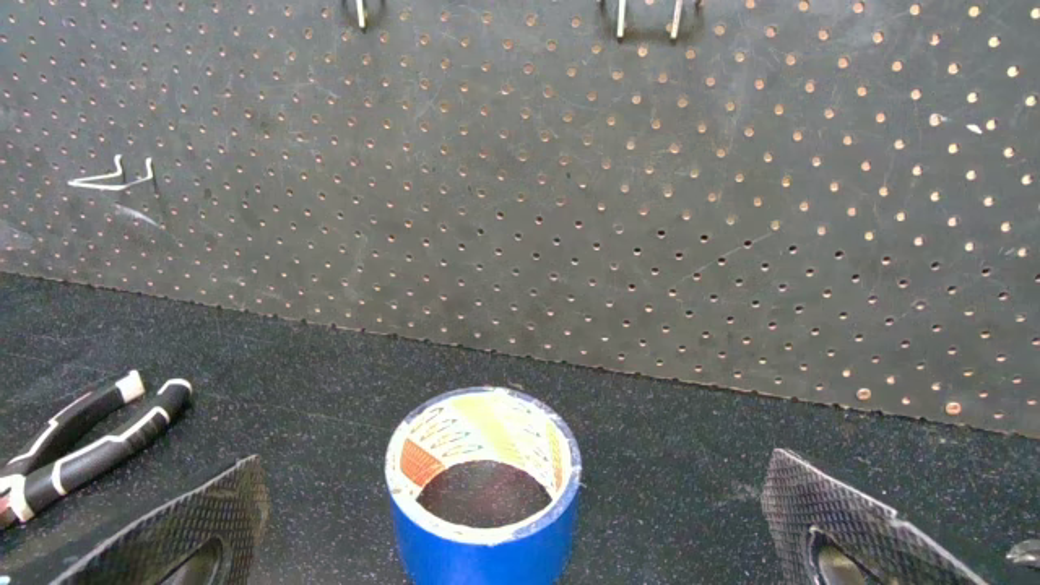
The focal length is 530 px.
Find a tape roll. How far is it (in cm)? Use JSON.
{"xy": [489, 423], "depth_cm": 28.9}
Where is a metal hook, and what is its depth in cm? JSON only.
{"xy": [88, 181], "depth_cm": 41.4}
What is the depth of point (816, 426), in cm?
33.1
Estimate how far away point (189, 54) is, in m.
0.356
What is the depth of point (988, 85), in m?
0.263
